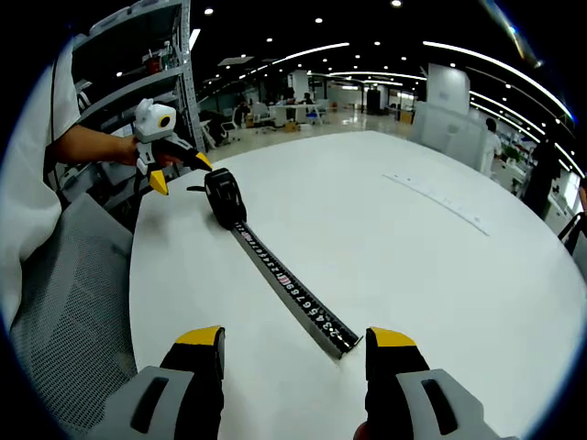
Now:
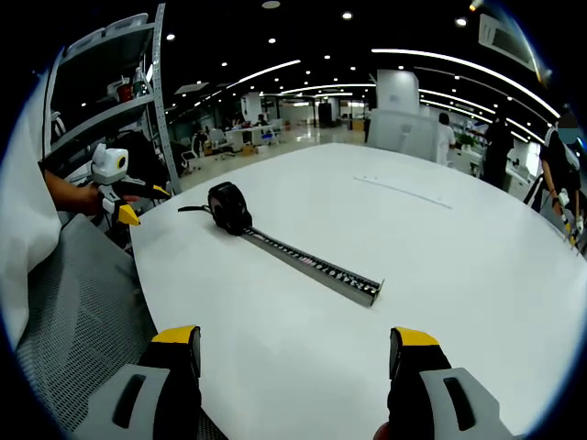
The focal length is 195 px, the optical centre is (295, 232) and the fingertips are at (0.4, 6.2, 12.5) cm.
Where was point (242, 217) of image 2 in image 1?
[236, 210]
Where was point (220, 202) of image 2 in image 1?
[212, 191]
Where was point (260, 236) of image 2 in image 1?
[248, 235]
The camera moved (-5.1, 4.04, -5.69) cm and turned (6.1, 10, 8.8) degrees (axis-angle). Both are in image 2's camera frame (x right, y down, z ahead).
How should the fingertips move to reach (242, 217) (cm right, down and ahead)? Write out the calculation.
Same point in image 1: (236, 210)
Lens distortion: small
With the camera's turn undone = (236, 210) rotated by (-6.1, -10, -8.8) degrees = (195, 243)
Parallax in x = 195 - 242 = -47 px
Pixels from centre = 195 - 295 = -100 px
Depth = (focal length · move right - pixels from centre · move ahead) / parallax = (195 · (-5.1) - (-100) · (-5.69)) / (-47) = (-994.5 - 569) / (-47) = -1563.5 / (-47) = 33.3 cm
Right of the camera ≈ -9.3 cm
Down from the camera ≈ -2.6 cm
Offset = (right, down, depth) - fingertips = (-9.3, -2.6, 33.3) - (0.4, 6.2, 12.5) = (-9.7, -8.8, 20.8) cm
Between the fingers? no
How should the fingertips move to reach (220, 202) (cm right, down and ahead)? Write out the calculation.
Same point in image 1: (212, 191)
Lens distortion: small
With the camera's turn undone = (212, 191) rotated by (-6.1, -10, -8.8) degrees = (165, 226)
Parallax in x = 165 - 220 = -55 px
Pixels from centre = 165 - 295 = -130 px
Depth = (focal length · move right - pixels from centre · move ahead) / parallax = (195 · (-5.1) - (-130) · (-5.69)) / (-55) = (-994.5 - 739.7) / (-55) = -1734.2 / (-55) = 31.5 cm
Right of the camera ≈ -12.9 cm
Down from the camera ≈ -5.2 cm
Offset = (right, down, depth) - fingertips = (-12.9, -5.2, 31.5) - (0.4, 6.2, 12.5) = (-13.3, -11.4, 19.0) cm
Between the fingers? no
